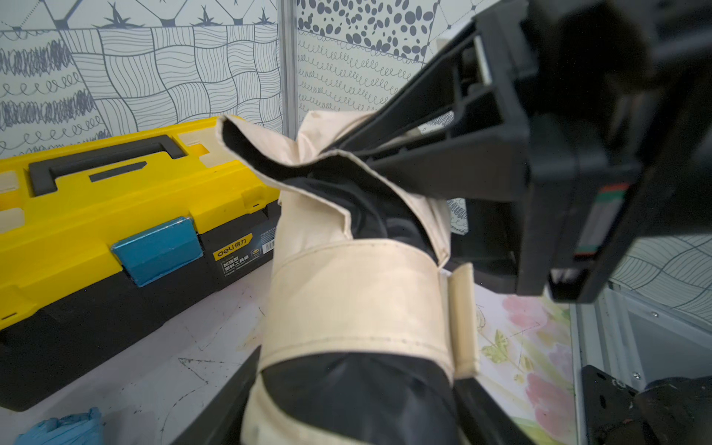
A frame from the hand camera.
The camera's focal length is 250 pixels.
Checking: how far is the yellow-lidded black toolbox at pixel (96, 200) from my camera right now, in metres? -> Roughly 0.227 m.
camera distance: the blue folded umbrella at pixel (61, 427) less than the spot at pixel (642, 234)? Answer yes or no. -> no
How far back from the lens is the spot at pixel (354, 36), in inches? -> Roughly 20.6 in.
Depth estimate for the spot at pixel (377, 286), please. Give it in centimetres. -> The depth is 6.3 cm.
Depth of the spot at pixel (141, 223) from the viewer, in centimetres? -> The spot at pixel (141, 223) sits about 23.6 cm away.
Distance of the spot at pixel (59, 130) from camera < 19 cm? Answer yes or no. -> no
